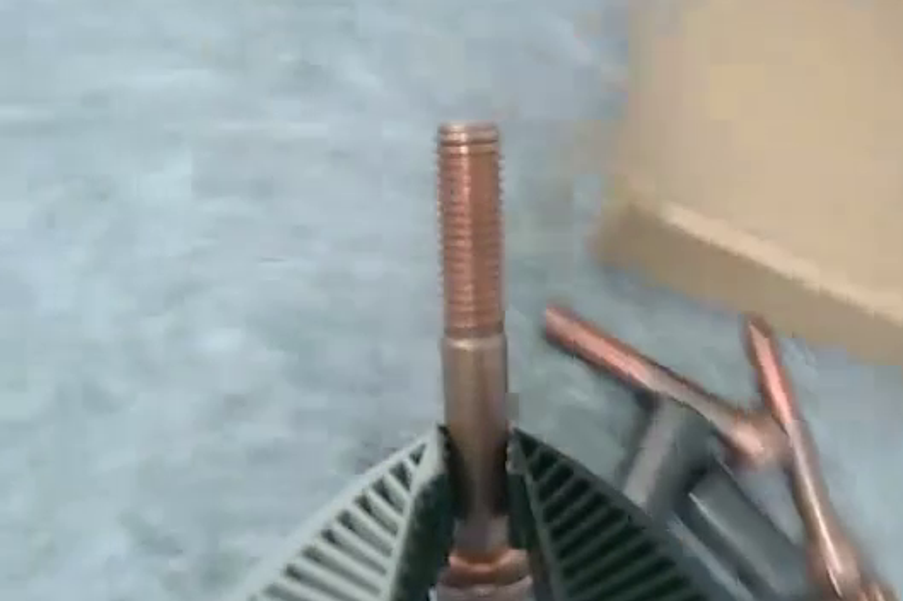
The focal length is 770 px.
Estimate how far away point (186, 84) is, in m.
0.179
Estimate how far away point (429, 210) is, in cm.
19.3
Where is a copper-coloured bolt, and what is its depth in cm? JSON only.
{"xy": [828, 545], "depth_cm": 19.4}
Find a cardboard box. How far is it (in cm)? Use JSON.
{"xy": [803, 134], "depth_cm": 22.0}
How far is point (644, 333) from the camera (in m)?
0.204
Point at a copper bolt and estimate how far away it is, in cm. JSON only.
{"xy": [753, 434], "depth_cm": 19.1}
